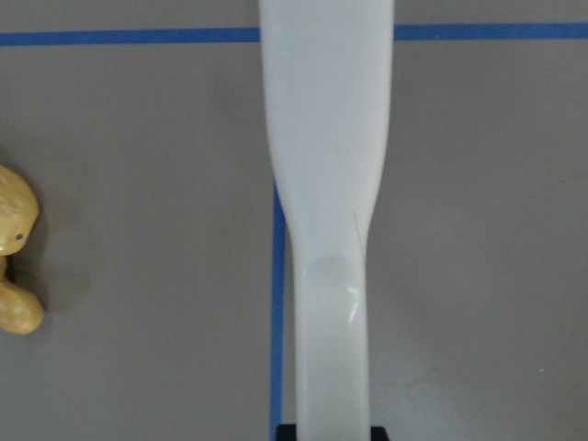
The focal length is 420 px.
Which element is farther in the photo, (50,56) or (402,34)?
(50,56)

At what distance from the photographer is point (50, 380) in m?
0.392

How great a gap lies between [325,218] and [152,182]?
9.29 inches

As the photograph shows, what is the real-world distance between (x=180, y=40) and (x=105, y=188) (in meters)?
0.133

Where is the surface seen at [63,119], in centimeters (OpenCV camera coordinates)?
(-18.7, -8.0, 34.3)

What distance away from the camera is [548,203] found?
0.292m

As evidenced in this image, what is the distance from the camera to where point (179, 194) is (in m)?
0.337

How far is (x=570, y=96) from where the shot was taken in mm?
278

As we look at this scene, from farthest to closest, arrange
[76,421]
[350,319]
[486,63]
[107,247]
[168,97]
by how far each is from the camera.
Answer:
[76,421], [107,247], [168,97], [486,63], [350,319]

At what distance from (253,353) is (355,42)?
0.902 ft

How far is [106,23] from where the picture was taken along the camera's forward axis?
323 mm

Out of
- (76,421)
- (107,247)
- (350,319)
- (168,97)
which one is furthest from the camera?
(76,421)

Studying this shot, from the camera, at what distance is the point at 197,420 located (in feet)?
1.218

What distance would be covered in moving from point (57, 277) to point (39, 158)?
0.340 ft

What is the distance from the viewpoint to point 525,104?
0.930ft

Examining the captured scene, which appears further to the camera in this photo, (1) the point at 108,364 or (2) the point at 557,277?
(1) the point at 108,364

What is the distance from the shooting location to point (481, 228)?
0.302m

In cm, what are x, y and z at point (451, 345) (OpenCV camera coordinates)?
(11.8, 9.6, 32.0)

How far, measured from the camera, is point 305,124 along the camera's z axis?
0.141m

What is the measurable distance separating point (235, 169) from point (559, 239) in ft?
0.779

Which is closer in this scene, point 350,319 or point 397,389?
point 350,319

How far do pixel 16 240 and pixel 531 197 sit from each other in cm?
38.5

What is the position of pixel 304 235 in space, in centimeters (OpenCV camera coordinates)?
(0.3, 0.6, 14.2)
